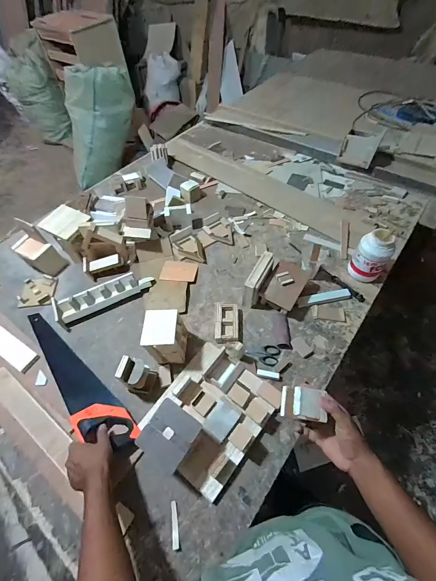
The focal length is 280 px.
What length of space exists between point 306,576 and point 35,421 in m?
0.666

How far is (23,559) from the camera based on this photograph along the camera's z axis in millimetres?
1184

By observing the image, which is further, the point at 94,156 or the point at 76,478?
the point at 94,156

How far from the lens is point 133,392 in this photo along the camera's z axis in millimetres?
728

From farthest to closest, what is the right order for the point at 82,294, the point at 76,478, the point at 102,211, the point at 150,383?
1. the point at 102,211
2. the point at 82,294
3. the point at 150,383
4. the point at 76,478

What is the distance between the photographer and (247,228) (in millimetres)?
1068

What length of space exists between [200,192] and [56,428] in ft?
3.092

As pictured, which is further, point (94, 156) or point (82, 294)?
point (94, 156)

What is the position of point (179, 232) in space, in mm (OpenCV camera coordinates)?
(-139, -210, 1022)

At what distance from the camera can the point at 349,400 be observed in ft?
4.715

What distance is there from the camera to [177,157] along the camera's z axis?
1378 millimetres

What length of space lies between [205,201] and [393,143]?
99.1 centimetres

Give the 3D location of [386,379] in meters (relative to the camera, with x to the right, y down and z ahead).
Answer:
(0.882, 0.467, 1.467)

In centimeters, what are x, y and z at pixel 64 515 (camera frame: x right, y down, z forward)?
(-32.6, 47.8, 59.6)

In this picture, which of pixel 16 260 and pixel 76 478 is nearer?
pixel 76 478

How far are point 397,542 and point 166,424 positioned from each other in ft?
1.367

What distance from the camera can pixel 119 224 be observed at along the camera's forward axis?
95.4cm

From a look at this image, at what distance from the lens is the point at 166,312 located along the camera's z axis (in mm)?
702

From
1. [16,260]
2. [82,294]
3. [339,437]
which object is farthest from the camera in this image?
[16,260]

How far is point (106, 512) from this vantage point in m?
0.471

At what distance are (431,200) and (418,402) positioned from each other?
3.249 feet

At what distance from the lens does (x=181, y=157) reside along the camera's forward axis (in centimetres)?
137.7

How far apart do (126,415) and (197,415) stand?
17.7 cm
